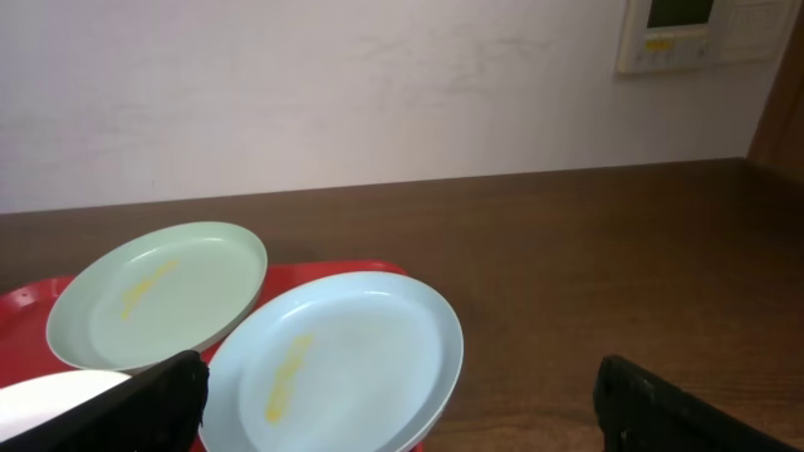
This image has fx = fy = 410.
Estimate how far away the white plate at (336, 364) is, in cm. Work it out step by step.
Real size ≈ 18.3 cm
Edges: (211, 362), (460, 362)
Apparent size = 460 - 211 = 249 px
Depth = focal length · real size / apparent size = 410 · 18.3 / 249 = 30.1 cm
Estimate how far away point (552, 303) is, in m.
0.371
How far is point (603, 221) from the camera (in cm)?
49.3
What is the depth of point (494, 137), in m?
0.613
